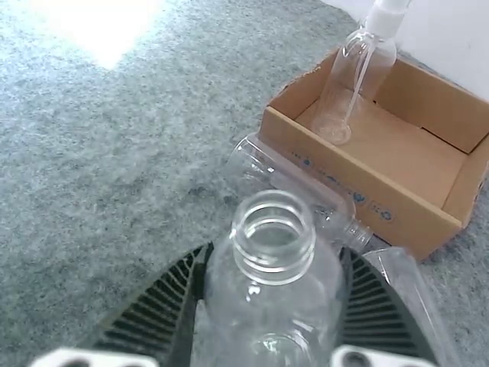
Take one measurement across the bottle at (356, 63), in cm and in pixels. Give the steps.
True size ≈ 4.2 cm
Opposite edges: (338, 52), (383, 79)
Size in pixels = sqrt((383 - 338)^2 + (79 - 52)^2) = 52 px
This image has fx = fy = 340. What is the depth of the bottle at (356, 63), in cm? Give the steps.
Depth = focal length * true size / size in pixels = 340 * 4.2 / 52 = 27.5 cm
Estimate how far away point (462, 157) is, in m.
0.343
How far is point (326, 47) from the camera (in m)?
0.436
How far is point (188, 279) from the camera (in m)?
0.109
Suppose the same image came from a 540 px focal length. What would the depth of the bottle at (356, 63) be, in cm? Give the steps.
Depth = focal length * true size / size in pixels = 540 * 4.2 / 52 = 43.6 cm
